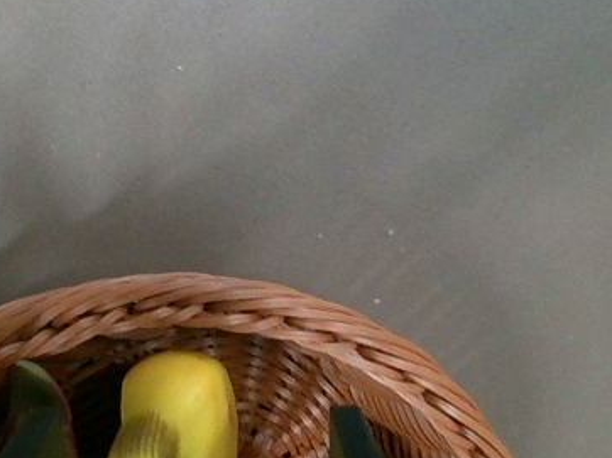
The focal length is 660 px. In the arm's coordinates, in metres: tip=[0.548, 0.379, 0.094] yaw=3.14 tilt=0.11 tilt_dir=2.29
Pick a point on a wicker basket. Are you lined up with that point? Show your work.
Wicker basket: at (254, 303)
Where the gripper would land: (194, 385)
Offset right in the image ≈ 0.018 m
Offset up in the image ≈ 0.022 m
Image right, in the arm's axes = (cos(yaw), sin(yaw)) = (cos(3.14), sin(3.14)) = (-1.000, 0.002)
Image up, in the arm's axes = (-sin(yaw), cos(yaw)) = (-0.002, -1.000)
Move = offset right * image right + offset up * image up = 0.018 * (-1.000, 0.002) + 0.022 * (-0.002, -1.000) = (-0.018, -0.022) m
Target = tip + move = (0.548, 0.379) + (-0.018, -0.022) = (0.530, 0.357) m
Length of the move = sqrt((-0.018)^2 + (-0.022)^2) = 0.028 m
Lined up (within 0.02 m)? 0.028 >= 0.02, so no
